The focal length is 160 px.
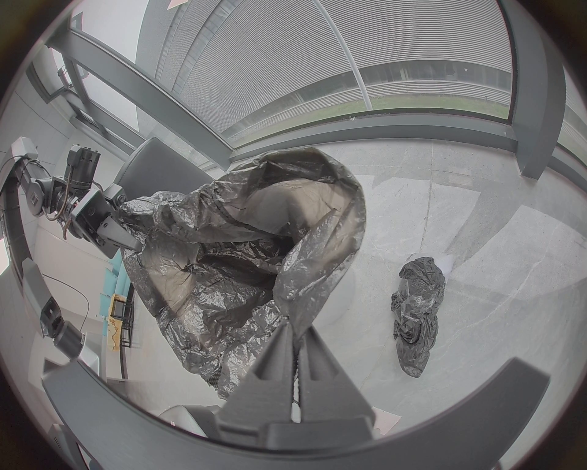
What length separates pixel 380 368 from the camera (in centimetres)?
21.8

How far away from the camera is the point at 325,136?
51.8 cm

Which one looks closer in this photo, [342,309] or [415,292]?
[415,292]

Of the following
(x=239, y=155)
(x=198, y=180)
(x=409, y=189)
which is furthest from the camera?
(x=239, y=155)

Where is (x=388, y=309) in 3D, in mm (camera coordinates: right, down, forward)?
(184, 141, 259)

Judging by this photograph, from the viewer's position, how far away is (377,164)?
1.276 feet

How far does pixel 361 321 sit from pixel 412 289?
12.9cm

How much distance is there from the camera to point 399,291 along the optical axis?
0.232m

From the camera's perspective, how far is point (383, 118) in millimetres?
378

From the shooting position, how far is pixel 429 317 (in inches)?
6.58

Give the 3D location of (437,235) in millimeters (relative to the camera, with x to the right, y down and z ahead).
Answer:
(293, -1, 249)

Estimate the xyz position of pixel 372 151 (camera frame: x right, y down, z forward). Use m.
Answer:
(0.239, -0.254, 0.413)

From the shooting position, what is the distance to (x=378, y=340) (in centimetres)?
24.6

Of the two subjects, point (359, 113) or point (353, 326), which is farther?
point (359, 113)

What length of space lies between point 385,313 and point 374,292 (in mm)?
48

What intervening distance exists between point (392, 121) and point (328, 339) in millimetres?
601

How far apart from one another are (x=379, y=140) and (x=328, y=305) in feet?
1.624

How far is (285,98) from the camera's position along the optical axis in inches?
19.37

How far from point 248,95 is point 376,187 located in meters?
0.645

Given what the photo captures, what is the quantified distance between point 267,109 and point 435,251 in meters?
0.782

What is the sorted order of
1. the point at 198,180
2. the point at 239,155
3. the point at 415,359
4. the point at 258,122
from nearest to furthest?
the point at 415,359
the point at 198,180
the point at 258,122
the point at 239,155

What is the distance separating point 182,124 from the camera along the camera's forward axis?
0.724 m

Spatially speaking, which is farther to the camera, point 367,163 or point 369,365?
point 367,163
